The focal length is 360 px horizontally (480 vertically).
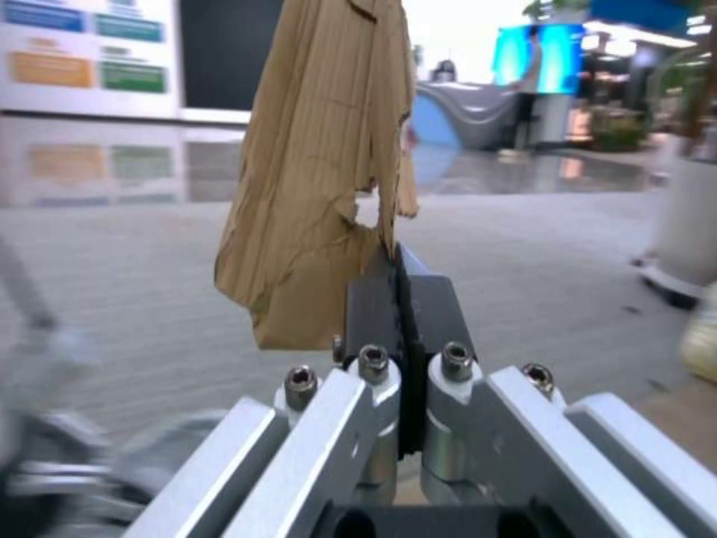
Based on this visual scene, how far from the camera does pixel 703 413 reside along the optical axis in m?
1.029

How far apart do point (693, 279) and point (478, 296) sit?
95.0 cm

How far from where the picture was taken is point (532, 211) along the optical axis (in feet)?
9.740

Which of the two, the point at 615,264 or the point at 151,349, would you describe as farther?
the point at 615,264

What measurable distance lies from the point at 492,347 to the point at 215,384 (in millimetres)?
906

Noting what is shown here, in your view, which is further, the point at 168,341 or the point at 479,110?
the point at 479,110

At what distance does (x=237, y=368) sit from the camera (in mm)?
1067

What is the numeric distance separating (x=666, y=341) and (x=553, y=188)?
9.416 feet

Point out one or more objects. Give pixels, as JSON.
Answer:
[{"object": "cardboard", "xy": [322, 172]}]

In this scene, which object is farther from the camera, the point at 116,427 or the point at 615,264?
the point at 615,264

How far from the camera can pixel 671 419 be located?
995mm

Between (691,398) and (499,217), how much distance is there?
1.715 meters

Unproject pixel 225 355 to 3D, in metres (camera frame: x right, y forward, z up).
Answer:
(-0.412, 1.108, -0.204)

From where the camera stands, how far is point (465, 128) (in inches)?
196.21

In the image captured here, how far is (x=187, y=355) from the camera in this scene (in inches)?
43.13

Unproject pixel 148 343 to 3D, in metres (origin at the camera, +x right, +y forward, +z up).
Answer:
(-0.663, 1.128, -0.180)

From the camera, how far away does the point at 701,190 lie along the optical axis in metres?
1.481

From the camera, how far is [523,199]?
3.335m
